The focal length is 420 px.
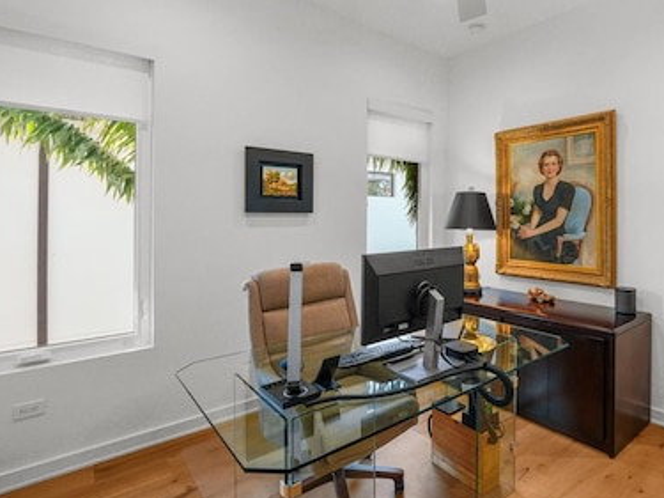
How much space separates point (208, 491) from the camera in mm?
2340

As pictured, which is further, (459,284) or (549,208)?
(549,208)

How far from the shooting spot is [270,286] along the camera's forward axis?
2.23 metres

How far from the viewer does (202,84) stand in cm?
279

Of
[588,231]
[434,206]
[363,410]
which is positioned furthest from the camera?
[434,206]

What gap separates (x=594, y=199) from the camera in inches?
108

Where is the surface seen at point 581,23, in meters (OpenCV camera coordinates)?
(1.87, -1.69, 2.75)

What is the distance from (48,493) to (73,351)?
0.66 metres

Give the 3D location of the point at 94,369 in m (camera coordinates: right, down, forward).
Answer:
(-1.23, 0.63, 2.62)

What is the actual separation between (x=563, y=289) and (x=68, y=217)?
10.8 ft

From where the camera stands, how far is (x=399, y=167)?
12.6ft

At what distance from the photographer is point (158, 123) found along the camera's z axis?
2684mm

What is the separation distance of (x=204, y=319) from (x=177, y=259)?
42 cm

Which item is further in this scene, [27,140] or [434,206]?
[434,206]

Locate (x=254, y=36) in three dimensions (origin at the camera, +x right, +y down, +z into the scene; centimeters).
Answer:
(-49, -147, 294)

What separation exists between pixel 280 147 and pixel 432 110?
164cm

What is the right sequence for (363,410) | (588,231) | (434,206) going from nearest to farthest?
(363,410)
(588,231)
(434,206)

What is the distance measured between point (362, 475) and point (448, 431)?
0.48 metres

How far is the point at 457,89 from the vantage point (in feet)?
12.6

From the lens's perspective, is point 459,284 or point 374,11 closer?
point 459,284

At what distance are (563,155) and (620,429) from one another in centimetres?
188

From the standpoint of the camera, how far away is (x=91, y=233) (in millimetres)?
2732

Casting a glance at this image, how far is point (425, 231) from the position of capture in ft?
13.2
